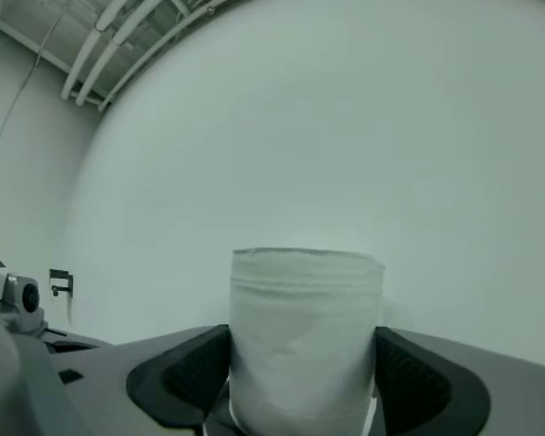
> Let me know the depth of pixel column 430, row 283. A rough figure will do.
The depth is 4 inches.
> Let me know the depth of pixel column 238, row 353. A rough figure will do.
The depth is 3 inches.
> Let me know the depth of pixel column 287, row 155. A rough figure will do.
The depth is 8 inches.
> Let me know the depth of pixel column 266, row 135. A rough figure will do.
The depth is 9 inches.
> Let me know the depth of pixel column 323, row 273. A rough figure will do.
The depth is 3 inches.
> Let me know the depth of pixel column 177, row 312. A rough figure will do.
The depth is 9 inches.
